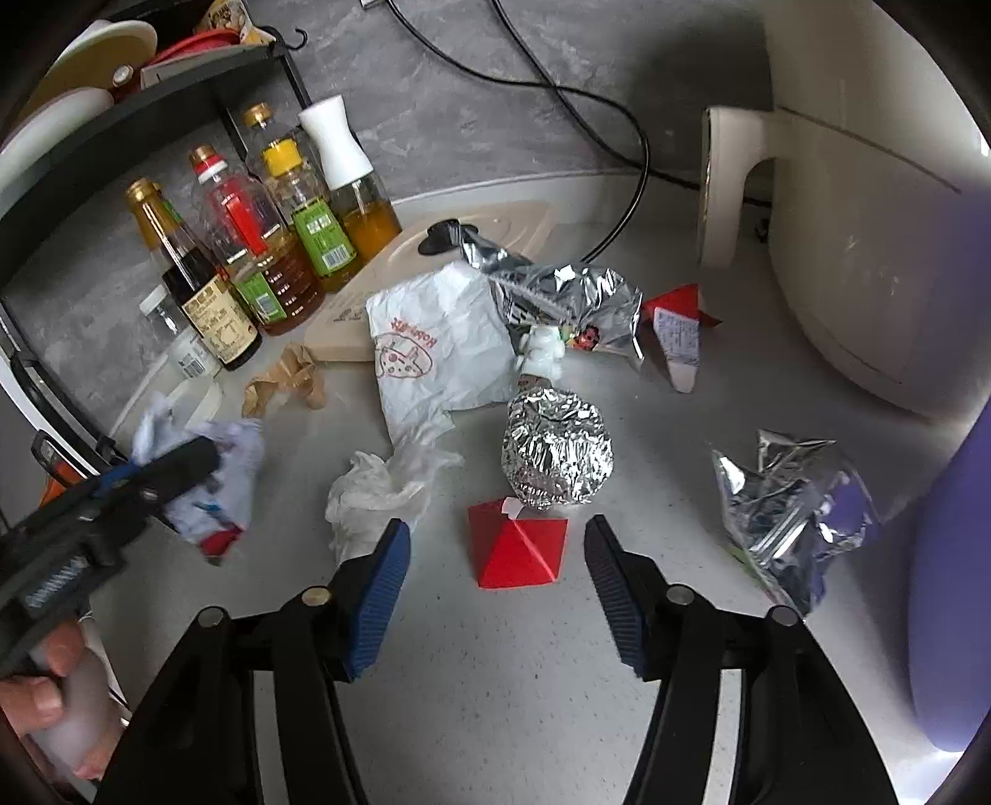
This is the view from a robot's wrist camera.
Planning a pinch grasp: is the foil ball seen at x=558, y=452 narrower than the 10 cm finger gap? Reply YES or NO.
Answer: YES
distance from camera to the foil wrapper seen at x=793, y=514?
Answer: about 8.7 cm
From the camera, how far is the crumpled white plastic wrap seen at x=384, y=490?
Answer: about 17.7 cm
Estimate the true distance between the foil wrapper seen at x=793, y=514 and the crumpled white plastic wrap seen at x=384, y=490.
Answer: about 17.0 cm
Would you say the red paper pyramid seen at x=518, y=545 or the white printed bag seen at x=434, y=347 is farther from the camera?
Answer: the white printed bag
